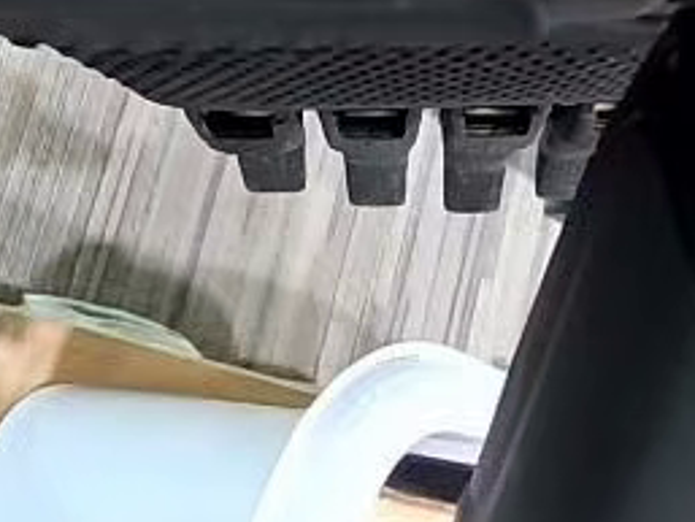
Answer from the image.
In this photo, of the spot at column 617, row 277 and the spot at column 547, row 68, the one closer to the camera is the spot at column 617, row 277.
In this photo, of the spot at column 609, row 512 and the spot at column 87, row 125, the one closer to the camera is the spot at column 609, row 512.
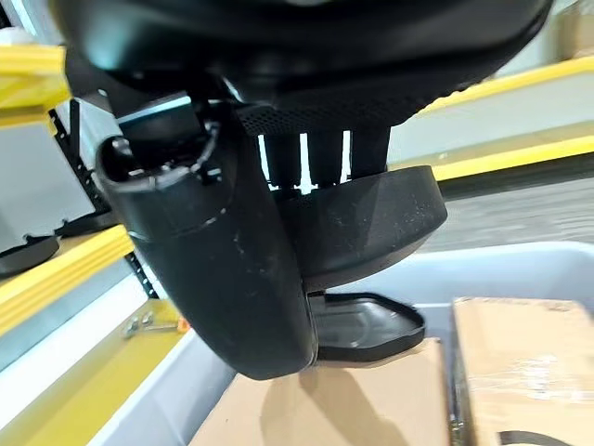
In this photo, of the spot at column 124, row 244 and the spot at column 184, row 289, the one closer to the camera is the spot at column 184, row 289.
In this photo, of the spot at column 430, row 208 and the spot at column 188, row 116, the one closer to the camera is the spot at column 188, row 116.
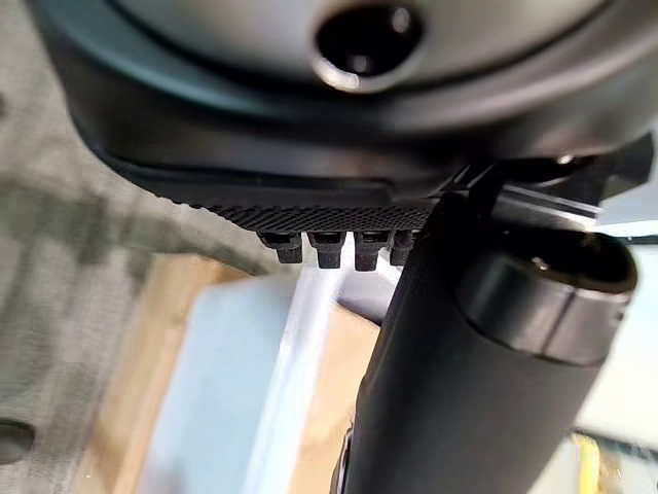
In this photo, of the spot at column 40, row 213 and the spot at column 454, row 127, the one closer to the camera is the spot at column 454, row 127.
In this photo, of the spot at column 187, row 266 and the spot at column 556, row 410, the one closer to the camera is the spot at column 556, row 410.
